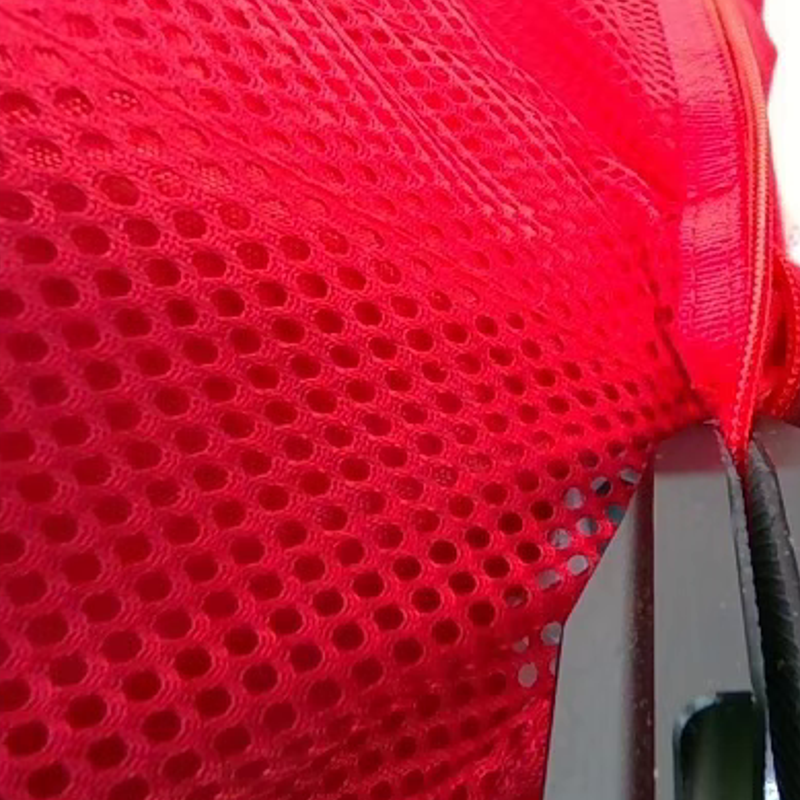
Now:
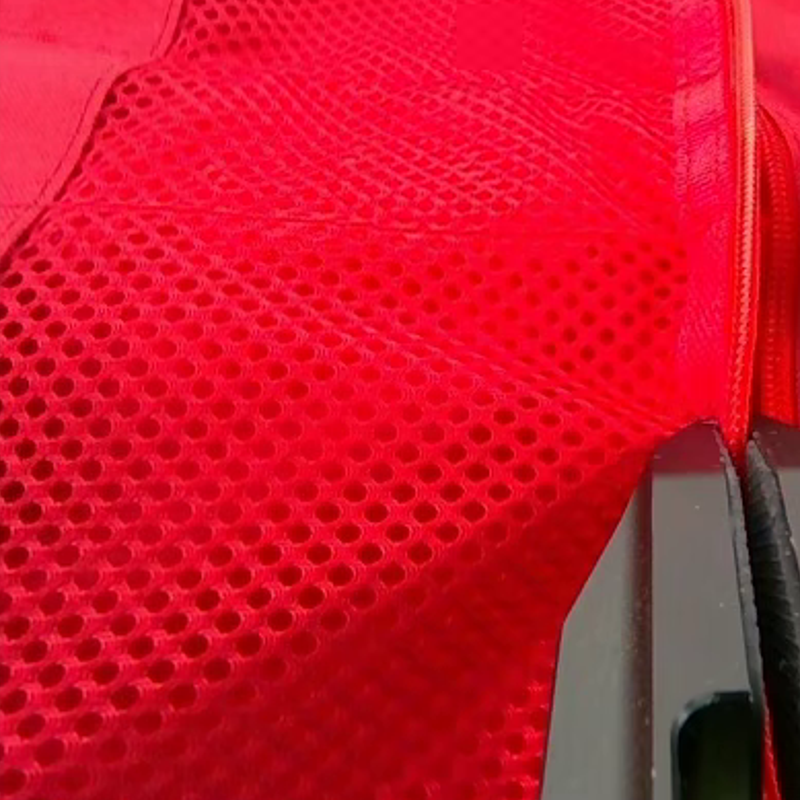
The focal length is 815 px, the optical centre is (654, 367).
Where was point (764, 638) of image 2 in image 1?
on the gripper
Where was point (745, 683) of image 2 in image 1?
on the gripper
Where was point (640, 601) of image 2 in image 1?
on the gripper
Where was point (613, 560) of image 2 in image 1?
on the gripper
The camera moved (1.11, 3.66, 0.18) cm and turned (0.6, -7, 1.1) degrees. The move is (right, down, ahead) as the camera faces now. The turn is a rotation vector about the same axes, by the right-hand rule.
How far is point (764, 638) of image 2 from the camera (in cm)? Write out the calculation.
Match in image 1: it moves with the camera, so can't triangulate
Estimated depth ≈ 7.0 cm
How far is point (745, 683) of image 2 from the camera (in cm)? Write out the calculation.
Match in image 1: it moves with the camera, so can't triangulate
Estimated depth ≈ 5.9 cm
